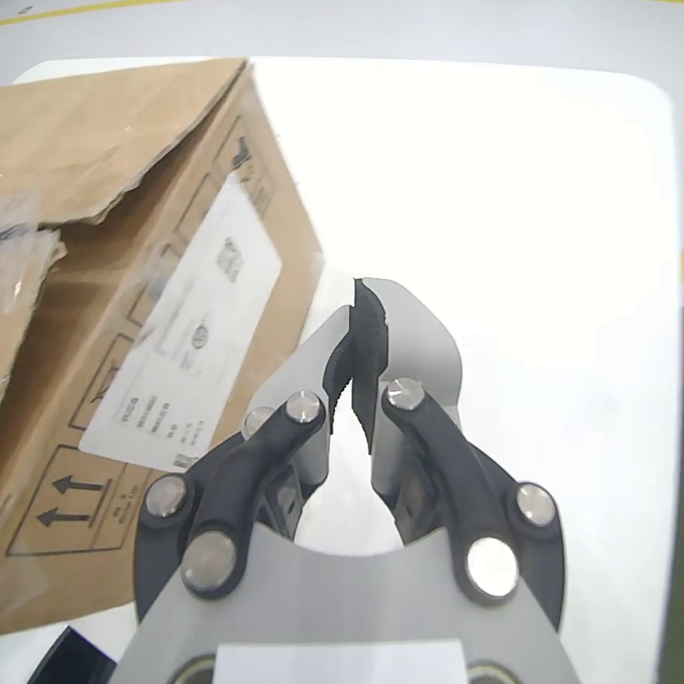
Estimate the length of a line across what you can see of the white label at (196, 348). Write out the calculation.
Actual size ≈ 13.0 cm
Opposite edges: (133, 463), (264, 228)
Size in pixels = √((264 - 133)² + (463 - 228)²) = 269 px
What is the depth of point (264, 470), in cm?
7.3
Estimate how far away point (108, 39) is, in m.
2.040
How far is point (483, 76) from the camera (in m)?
0.391
